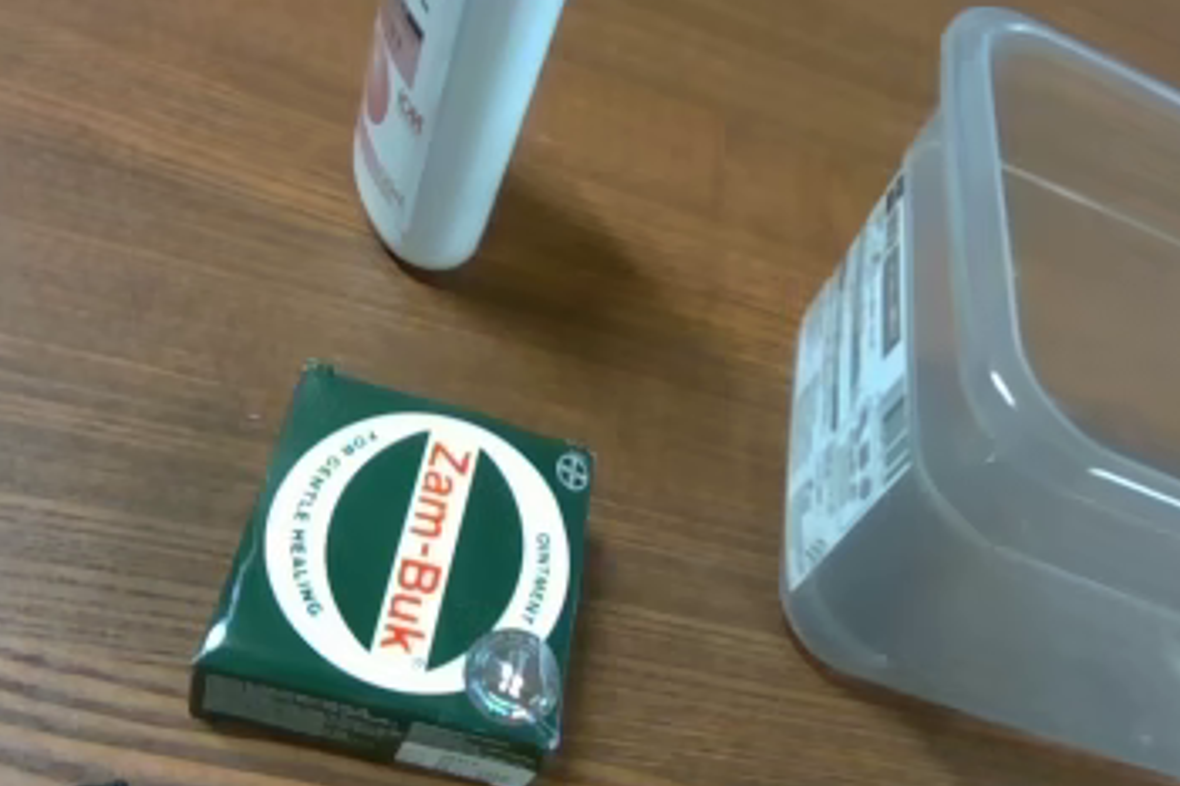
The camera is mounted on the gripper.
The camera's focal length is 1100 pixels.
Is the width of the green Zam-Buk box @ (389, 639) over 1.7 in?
Yes.
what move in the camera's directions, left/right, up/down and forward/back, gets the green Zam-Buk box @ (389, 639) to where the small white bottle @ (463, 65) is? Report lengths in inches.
right by 0.3, up by 4.3, forward by 1.2
